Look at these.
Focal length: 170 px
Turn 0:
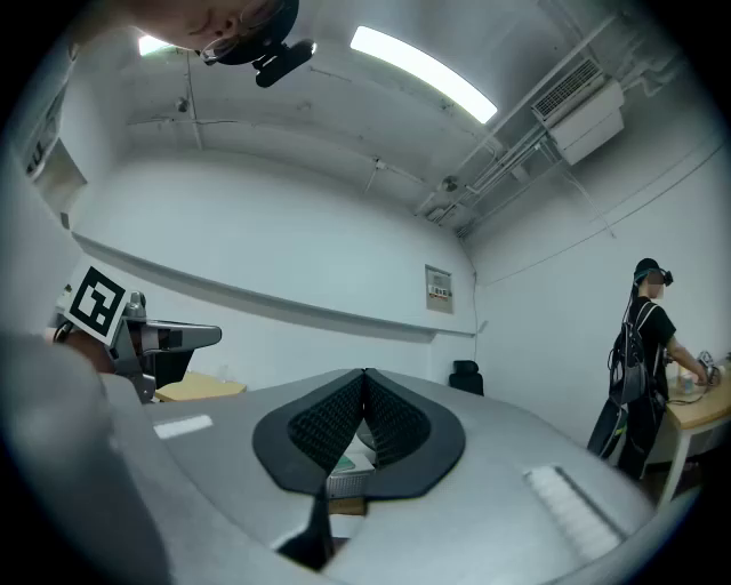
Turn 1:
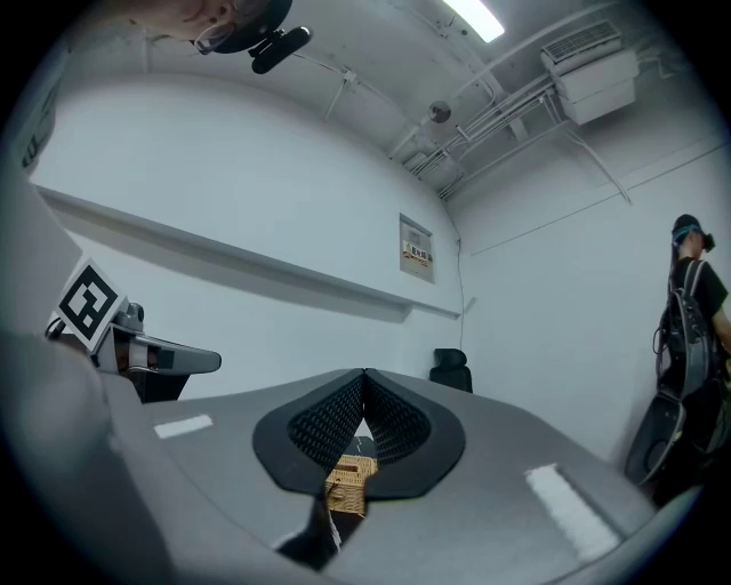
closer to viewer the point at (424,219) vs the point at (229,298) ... The point at (229,298).
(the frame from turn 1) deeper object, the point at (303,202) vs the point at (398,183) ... The point at (398,183).
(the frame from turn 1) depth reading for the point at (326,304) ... 0.99m.
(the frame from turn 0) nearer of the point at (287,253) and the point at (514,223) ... The point at (287,253).
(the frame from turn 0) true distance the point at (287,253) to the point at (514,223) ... 2.57m.
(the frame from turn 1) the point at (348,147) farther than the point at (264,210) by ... 0.47m.
